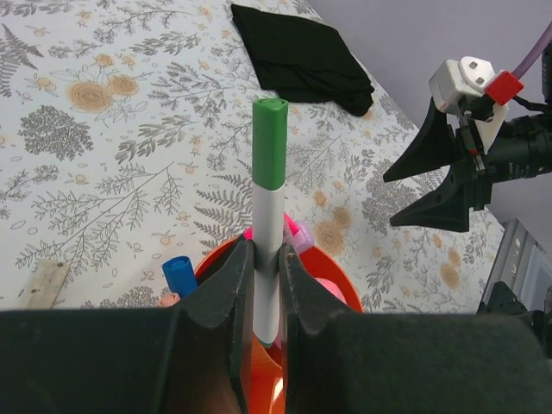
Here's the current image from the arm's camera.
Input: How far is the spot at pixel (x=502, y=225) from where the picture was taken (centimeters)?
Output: 67.1 cm
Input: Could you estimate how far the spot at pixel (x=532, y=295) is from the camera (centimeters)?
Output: 58.9 cm
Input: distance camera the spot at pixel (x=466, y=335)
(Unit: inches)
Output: 1.3 in
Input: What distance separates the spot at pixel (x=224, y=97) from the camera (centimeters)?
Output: 44.4 cm
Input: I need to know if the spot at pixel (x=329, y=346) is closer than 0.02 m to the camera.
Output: no
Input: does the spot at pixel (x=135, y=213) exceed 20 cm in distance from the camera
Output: yes
